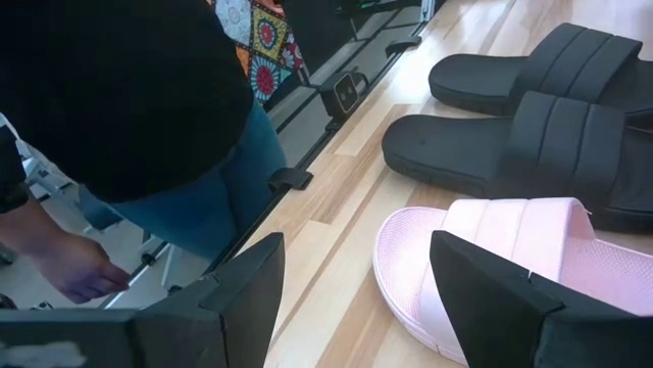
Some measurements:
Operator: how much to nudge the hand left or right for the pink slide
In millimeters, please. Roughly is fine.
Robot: Right: 106 mm.
